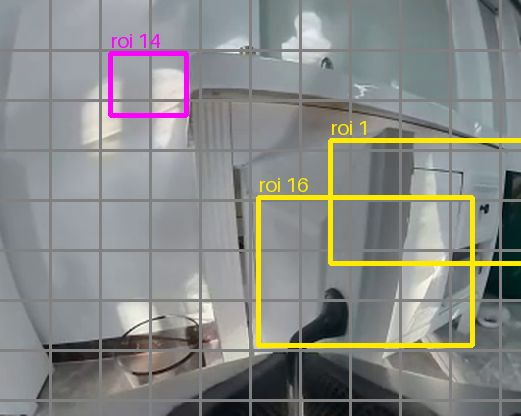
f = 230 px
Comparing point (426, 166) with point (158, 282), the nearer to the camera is point (426, 166).
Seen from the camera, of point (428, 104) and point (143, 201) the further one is point (143, 201).
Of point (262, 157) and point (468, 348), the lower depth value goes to point (262, 157).
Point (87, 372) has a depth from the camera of 64.5 cm.
